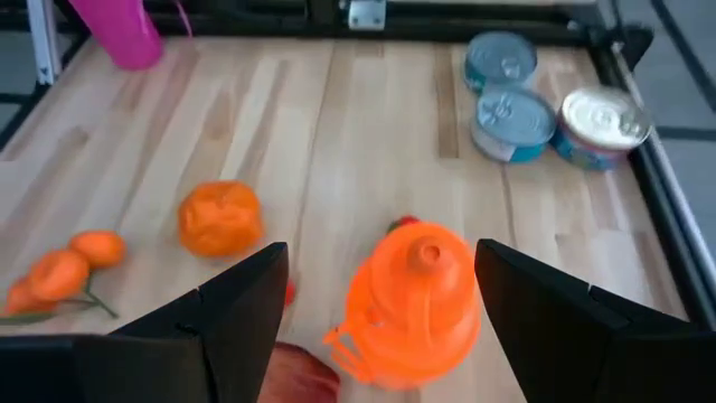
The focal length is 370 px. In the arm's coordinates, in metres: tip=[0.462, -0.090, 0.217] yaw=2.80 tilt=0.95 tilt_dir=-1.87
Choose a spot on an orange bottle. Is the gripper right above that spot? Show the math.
Orange bottle: at (411, 325)
Where the gripper would land: (389, 311)
Gap right in the picture ≈ 0.009 m
Gap up in the picture ≈ -0.005 m
Picture right, in the arm's axes = (cos(yaw), sin(yaw)) = (cos(2.80), sin(2.80)) = (-0.942, 0.335)
Picture up, in the arm's axes = (-sin(yaw), cos(yaw)) = (-0.335, -0.942)
Move = gap right × picture right + gap up × picture up = 0.009 × (-0.942, 0.335) + (-0.005) × (-0.335, -0.942) = (-0.007, 0.008) m
Goal = tip + move = (0.462, -0.090) + (-0.007, 0.008) = (0.455, -0.082) m
Length of the move = √((-0.007)² + 0.008²) = 0.011 m
Lined up (within 0.02 m)? 0.011 < 0.02, so yes
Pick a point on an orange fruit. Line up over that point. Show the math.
Orange fruit: at (97, 244)
Where the gripper would land: (389, 311)
Gap right in the picture ≈ -0.253 m
Gap up in the picture ≈ 0.101 m
Picture right, in the arm's axes = (cos(yaw), sin(yaw)) = (cos(2.80), sin(2.80)) = (-0.942, 0.335)
Picture up, in the arm's axes = (-sin(yaw), cos(yaw)) = (-0.335, -0.942)
Move = gap right × picture right + gap up × picture up = -0.253 × (-0.942, 0.335) + 0.101 × (-0.335, -0.942) = (0.204, -0.180) m
Goal = tip + move = (0.462, -0.090) + (0.204, -0.180) = (0.666, -0.270) m
Length of the move = √(0.204² + (-0.180)²) = 0.272 m
Lined up before moving (within 0.02 m)? 0.272 ≥ 0.02, so no
